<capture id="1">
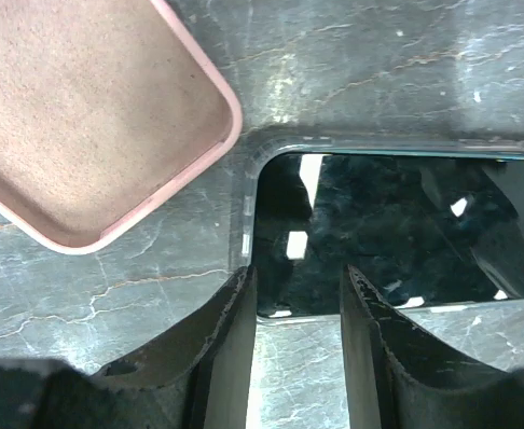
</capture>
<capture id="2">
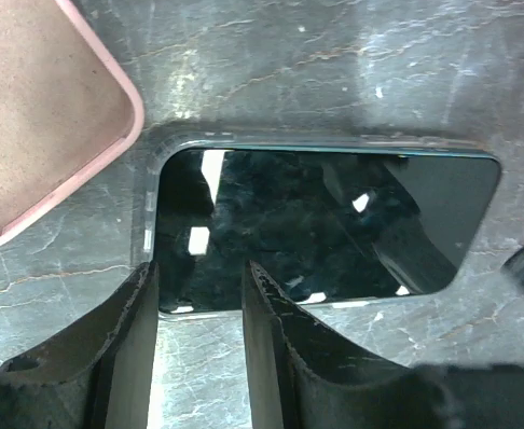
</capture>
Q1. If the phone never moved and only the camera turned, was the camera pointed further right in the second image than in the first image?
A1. yes

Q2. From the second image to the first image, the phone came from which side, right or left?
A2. left

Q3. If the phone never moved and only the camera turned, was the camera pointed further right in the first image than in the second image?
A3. no

